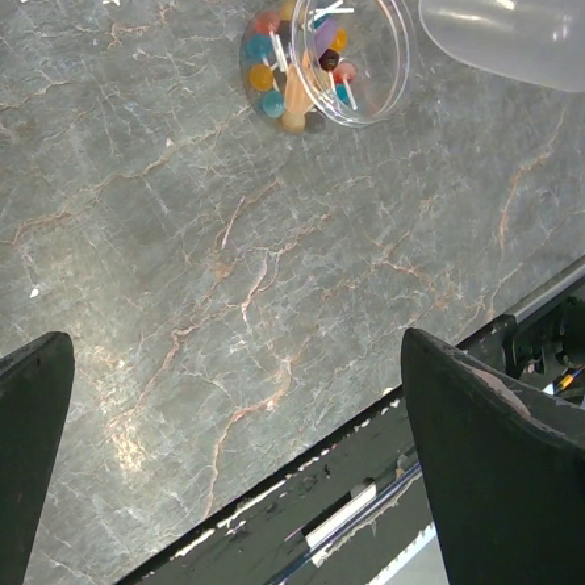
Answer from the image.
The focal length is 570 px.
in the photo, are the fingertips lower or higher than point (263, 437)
The fingertips are higher in the photo.
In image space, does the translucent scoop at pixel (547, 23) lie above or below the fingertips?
In the image, the translucent scoop at pixel (547, 23) is above the fingertips.
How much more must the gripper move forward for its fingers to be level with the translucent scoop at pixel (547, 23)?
Around 200 mm to go.
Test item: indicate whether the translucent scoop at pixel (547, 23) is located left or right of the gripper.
Right, as far as I can tell.
